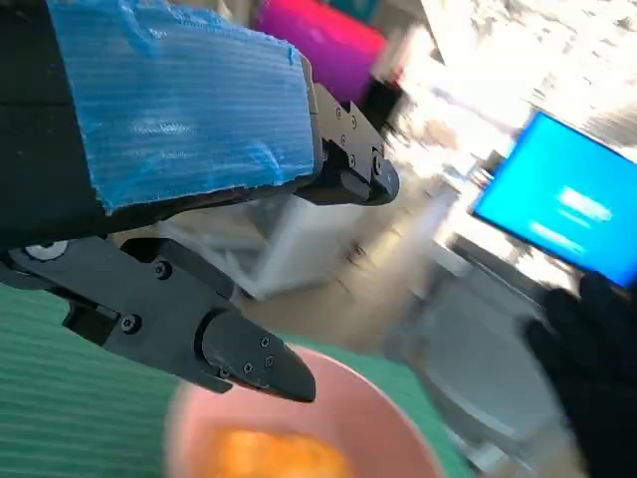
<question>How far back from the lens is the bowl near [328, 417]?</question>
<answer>33.8 cm.</answer>
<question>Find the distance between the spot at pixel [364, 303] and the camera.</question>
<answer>226.7 cm.</answer>
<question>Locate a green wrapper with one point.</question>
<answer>I can't answer that: there isn't a green wrapper in the photo.</answer>
